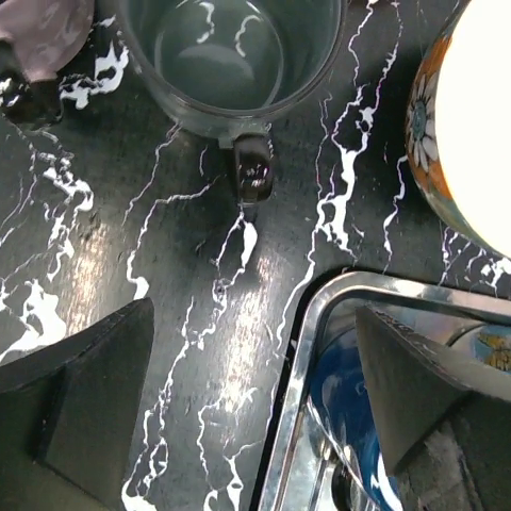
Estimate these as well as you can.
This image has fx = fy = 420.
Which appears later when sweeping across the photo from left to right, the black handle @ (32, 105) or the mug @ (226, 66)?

the mug

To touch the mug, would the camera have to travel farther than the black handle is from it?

yes

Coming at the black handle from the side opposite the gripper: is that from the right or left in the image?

left

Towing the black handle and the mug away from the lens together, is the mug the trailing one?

no

